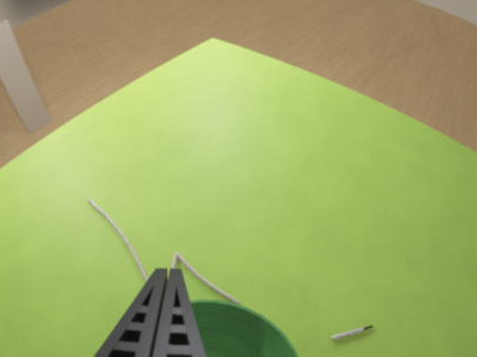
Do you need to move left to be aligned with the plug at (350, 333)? no
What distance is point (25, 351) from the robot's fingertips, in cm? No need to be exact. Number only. 37
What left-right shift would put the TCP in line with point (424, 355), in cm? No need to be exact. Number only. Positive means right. 28
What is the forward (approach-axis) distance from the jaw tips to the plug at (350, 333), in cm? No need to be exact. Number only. 16
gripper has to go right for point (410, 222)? yes
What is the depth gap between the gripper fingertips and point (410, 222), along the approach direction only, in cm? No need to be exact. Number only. 27
